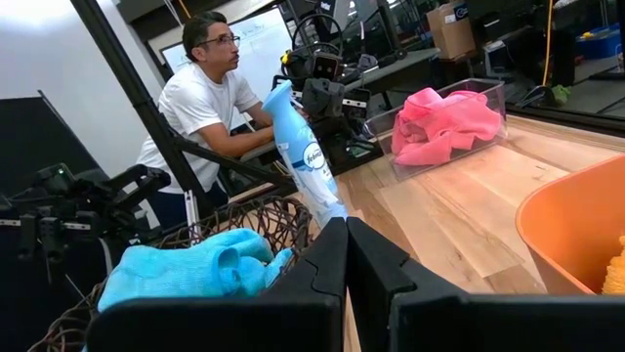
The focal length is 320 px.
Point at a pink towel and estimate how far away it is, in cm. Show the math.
Pixel: (441, 123)
Edges: (395, 126), (499, 126)
Size in pixels = 499 − 395 = 104 px
Actual size ≈ 18.6 cm
Depth = focal length × actual size ÷ size in pixels = 320 × 18.6 ÷ 104 = 57.2 cm
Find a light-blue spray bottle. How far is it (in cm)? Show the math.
Pixel: (296, 140)
Edges: (285, 162), (319, 147)
Size in pixels = √((319 − 285)² + (162 − 147)²) = 37 px
Actual size ≈ 5.8 cm
Depth = focal length × actual size ÷ size in pixels = 320 × 5.8 ÷ 37 = 50.2 cm
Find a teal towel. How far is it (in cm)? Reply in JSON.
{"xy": [218, 269], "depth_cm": 31.2}
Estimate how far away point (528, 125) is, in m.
0.581
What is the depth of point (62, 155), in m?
2.229
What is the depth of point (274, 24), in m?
2.879
